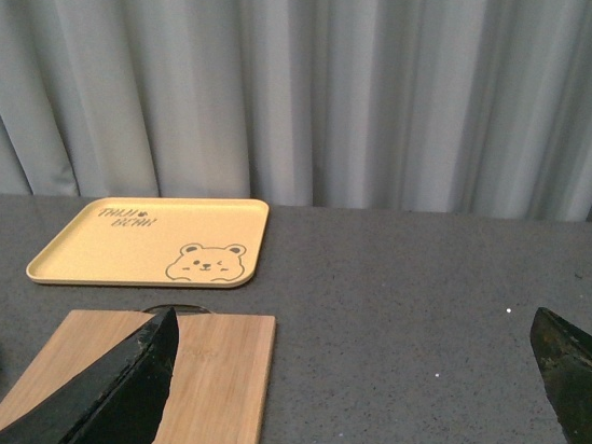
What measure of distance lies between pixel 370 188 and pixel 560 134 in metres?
0.31

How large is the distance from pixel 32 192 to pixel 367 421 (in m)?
0.74

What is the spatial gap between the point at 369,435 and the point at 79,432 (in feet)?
1.18

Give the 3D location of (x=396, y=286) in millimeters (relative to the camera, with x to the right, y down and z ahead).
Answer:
(131, 84, 558)

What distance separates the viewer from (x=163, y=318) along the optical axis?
0.304ft

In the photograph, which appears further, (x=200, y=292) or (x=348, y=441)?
(x=200, y=292)

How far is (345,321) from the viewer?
0.50 meters

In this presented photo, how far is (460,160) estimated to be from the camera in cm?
68.9

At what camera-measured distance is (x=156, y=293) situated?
0.56 meters

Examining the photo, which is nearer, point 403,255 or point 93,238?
point 403,255

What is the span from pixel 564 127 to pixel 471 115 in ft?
0.51

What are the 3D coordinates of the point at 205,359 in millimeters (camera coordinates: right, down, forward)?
(-91, 139, 436)

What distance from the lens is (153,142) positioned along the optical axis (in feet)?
2.43

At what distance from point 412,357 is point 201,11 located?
1.734 ft

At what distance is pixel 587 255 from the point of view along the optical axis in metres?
0.61

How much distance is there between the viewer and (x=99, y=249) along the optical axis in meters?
0.65

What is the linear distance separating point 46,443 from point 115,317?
0.47 metres

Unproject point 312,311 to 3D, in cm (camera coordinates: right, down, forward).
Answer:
(2.0, 10.9, 51.8)

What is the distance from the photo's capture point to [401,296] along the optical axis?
1.764 feet

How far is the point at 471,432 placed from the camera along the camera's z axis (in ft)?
1.23

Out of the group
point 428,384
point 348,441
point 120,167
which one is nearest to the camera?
point 348,441

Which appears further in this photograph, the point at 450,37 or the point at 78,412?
the point at 450,37

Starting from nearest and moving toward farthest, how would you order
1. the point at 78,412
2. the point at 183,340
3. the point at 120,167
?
the point at 78,412
the point at 183,340
the point at 120,167
